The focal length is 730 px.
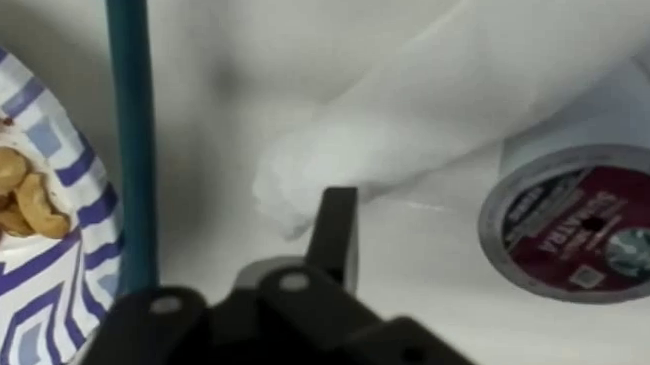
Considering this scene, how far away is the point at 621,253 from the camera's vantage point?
0.521 feet

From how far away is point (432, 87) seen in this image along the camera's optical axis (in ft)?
0.526

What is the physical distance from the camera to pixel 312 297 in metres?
0.116

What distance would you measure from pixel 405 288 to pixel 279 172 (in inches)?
3.49

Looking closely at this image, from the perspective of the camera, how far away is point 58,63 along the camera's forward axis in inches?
8.37

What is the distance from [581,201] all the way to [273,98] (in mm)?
93

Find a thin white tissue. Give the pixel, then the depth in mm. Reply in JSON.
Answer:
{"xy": [496, 52], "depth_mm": 153}

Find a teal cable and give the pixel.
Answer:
(124,33)

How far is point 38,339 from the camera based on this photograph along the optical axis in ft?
0.777

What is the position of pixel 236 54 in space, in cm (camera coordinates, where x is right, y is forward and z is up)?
(-2.4, 20.1, 3.5)

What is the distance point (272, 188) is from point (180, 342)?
3.08 inches

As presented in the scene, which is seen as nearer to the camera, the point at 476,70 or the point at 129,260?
the point at 476,70

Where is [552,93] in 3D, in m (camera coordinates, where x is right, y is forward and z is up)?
(0.048, 0.149, 0.019)

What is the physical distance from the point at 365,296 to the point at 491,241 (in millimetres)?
97

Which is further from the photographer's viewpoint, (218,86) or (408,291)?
(408,291)

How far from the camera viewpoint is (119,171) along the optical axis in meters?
0.232

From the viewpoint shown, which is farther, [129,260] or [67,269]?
[67,269]

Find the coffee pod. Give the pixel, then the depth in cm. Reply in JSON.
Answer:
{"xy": [601, 222], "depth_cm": 15.4}

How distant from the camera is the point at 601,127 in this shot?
148mm

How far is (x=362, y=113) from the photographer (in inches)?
6.65
